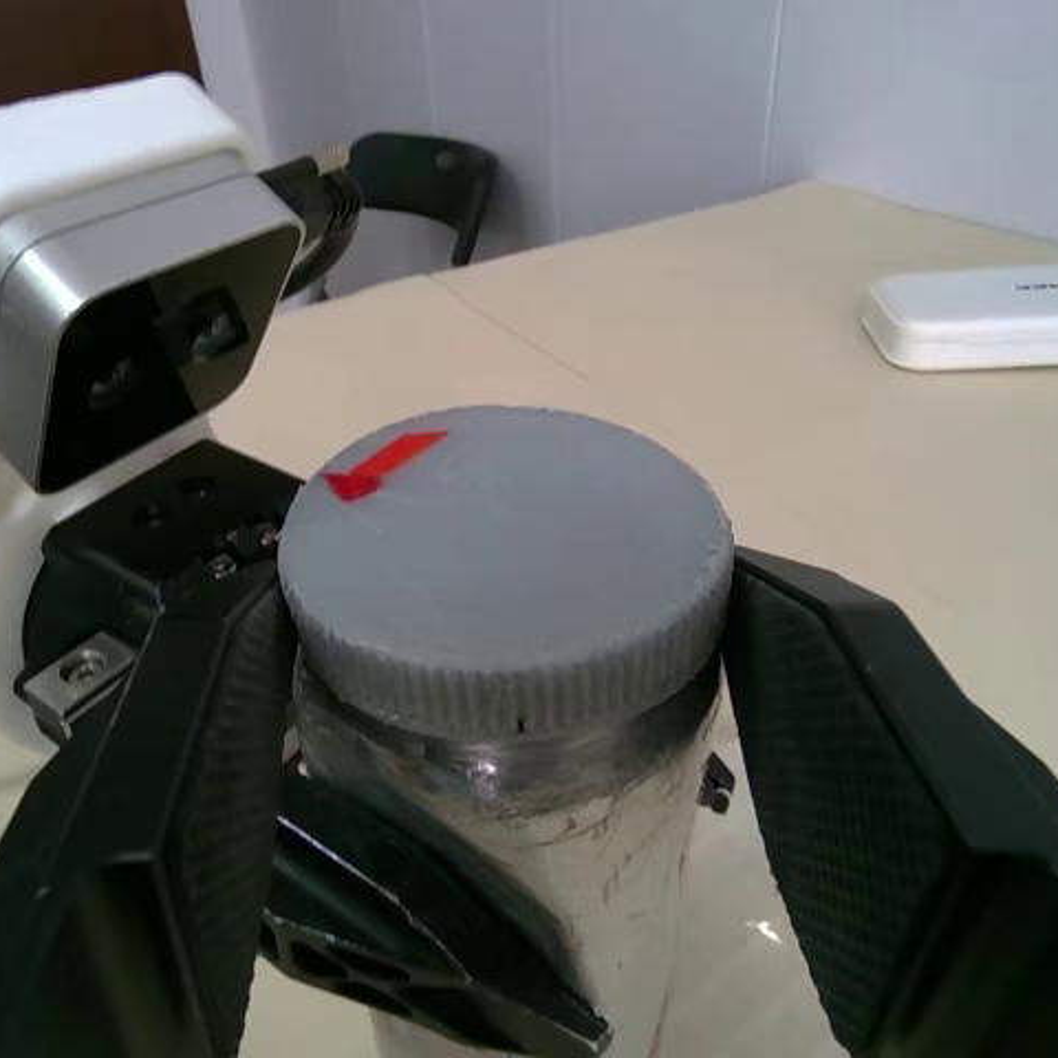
For the lid near column 503, row 571, the width is 5 cm.
